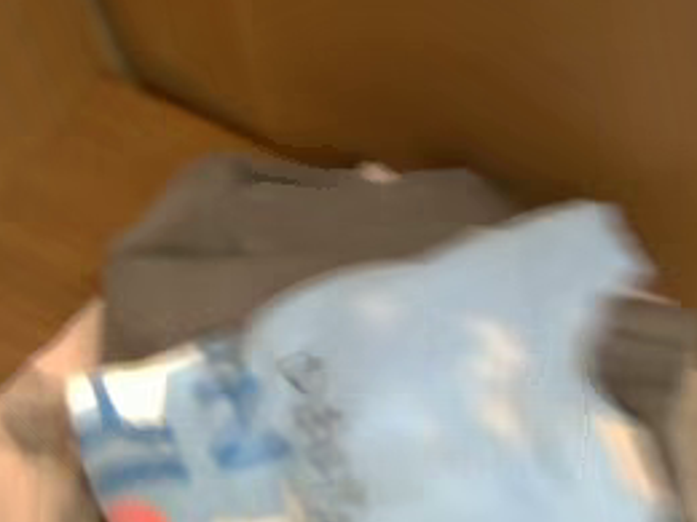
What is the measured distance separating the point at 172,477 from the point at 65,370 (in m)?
0.147

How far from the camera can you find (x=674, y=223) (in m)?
0.398

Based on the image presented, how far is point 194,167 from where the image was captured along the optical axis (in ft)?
1.470

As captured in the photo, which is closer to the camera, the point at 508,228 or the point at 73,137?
the point at 508,228

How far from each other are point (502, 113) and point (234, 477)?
198 mm

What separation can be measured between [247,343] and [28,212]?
229mm

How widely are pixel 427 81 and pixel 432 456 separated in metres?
0.179

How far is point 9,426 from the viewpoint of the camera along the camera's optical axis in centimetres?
40.3

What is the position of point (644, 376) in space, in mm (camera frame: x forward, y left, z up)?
(368, -129, -50)

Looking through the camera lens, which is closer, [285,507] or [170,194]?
[285,507]

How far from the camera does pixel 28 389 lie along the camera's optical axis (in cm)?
41.7

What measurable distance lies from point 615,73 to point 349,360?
153 mm

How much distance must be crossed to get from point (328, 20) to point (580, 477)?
0.753ft

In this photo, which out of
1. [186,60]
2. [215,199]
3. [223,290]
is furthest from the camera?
[186,60]

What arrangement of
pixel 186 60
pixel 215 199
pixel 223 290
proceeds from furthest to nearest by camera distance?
pixel 186 60, pixel 215 199, pixel 223 290

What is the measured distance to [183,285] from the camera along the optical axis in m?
0.394

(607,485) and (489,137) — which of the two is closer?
(607,485)

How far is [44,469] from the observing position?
397 mm

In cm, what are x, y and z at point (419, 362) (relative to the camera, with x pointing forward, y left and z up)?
(32.1, -2.7, -3.8)

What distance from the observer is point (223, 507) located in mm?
324

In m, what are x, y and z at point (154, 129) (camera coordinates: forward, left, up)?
(0.539, 0.115, 0.079)

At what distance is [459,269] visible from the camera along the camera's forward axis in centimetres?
33.7

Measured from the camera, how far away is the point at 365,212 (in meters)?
0.411
